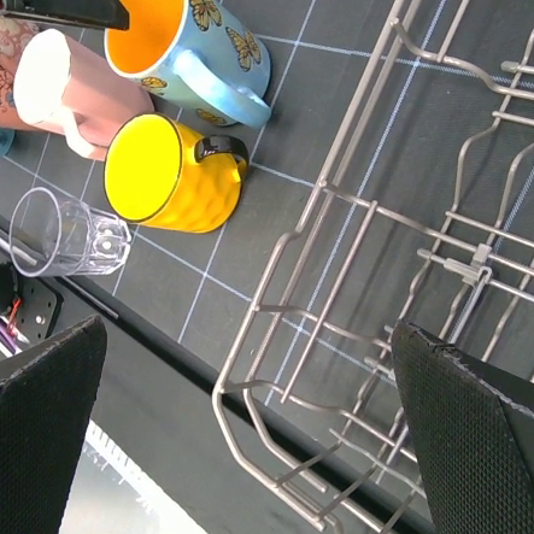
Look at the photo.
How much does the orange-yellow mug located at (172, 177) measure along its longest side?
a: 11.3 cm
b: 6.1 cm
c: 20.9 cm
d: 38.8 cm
a
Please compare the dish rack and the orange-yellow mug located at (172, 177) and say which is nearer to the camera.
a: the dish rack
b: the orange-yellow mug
a
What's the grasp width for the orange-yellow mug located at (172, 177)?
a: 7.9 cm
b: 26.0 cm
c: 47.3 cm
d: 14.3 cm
a
